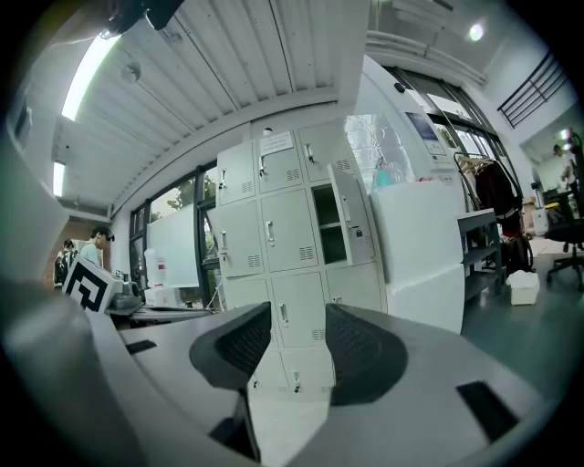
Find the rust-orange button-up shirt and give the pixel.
not in view
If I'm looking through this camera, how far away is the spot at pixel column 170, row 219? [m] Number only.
1.753
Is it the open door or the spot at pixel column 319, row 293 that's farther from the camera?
spot at pixel column 319, row 293
